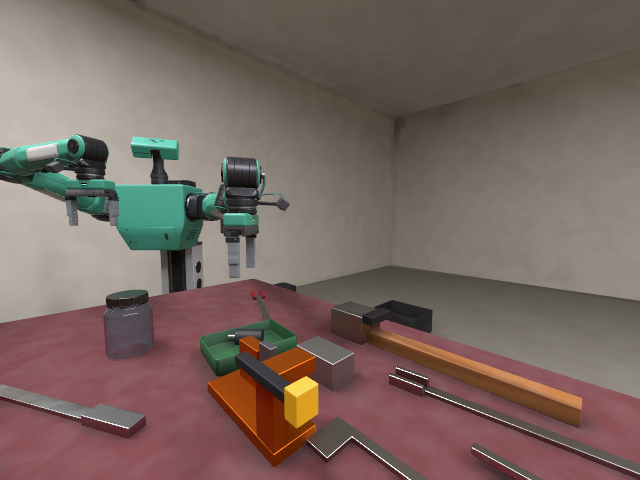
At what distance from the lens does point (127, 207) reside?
122.4 centimetres

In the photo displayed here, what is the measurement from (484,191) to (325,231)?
2940 mm

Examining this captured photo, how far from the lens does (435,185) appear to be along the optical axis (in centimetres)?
551.5

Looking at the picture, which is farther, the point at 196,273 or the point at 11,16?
the point at 11,16

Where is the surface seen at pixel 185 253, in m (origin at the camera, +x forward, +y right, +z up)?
(1.451, -0.714, -0.072)

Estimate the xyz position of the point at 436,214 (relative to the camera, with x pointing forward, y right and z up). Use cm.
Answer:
(553.5, 235.9, 51.6)

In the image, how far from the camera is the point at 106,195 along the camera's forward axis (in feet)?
2.58

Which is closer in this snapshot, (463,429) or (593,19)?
(463,429)

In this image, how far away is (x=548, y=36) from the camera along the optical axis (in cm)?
324.4

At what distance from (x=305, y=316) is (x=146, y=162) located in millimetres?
2906

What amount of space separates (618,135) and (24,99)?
21.798 feet

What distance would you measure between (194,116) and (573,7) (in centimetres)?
417.5

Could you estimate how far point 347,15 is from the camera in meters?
2.90

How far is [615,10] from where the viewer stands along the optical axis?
283.6 centimetres

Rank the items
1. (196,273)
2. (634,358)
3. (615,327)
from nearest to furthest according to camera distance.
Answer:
(196,273), (634,358), (615,327)

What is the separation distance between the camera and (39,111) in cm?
231.6

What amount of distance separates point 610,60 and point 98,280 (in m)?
6.81

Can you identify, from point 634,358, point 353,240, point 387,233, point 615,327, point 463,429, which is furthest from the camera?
point 387,233

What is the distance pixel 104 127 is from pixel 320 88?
3139 millimetres

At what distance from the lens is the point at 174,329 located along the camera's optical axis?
733 mm

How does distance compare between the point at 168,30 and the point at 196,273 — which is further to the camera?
the point at 168,30

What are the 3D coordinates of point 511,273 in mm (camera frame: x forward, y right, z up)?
(4674, 3275, -573)

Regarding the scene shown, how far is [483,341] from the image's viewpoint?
8.078 ft
